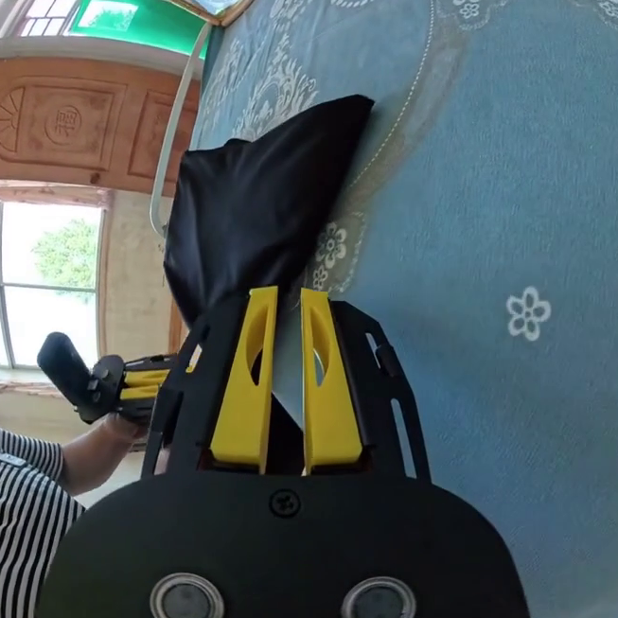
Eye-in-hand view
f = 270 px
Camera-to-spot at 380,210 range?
about 16.1 centimetres
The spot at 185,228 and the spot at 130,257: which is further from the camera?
the spot at 130,257
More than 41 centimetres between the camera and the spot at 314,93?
no
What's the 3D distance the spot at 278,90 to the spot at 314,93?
about 9.9 centimetres
